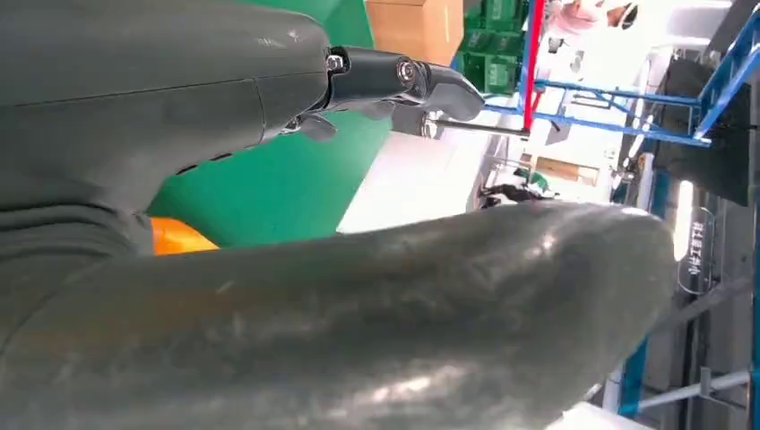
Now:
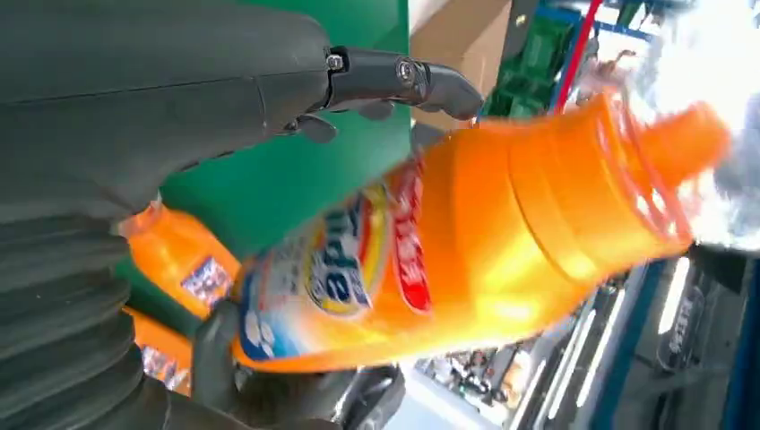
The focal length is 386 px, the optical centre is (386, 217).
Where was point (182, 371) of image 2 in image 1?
hidden
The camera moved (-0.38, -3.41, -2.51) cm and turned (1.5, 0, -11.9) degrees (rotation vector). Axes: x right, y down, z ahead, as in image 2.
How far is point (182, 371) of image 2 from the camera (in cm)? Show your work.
Same point in image 1: hidden, so can't triangulate
Depth by eye: about 50.7 cm
